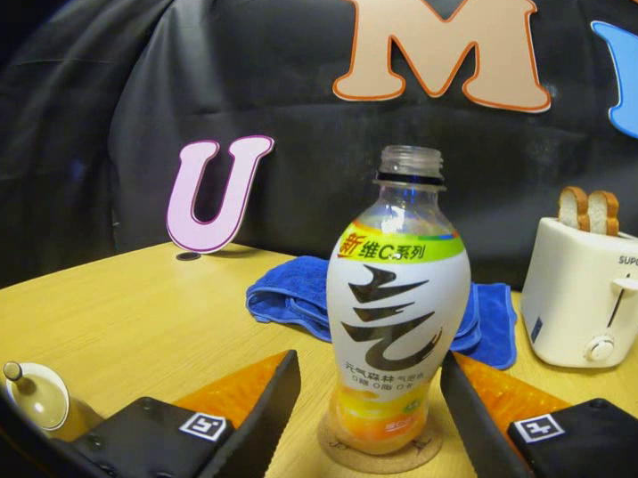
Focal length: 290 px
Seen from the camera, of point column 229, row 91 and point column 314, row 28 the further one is point column 229, row 91.
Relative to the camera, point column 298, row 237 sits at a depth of 62.0 centimeters.
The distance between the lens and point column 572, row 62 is 23.7 centimeters.
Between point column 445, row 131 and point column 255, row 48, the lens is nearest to point column 445, row 131.
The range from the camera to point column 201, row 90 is 65.0 centimeters.
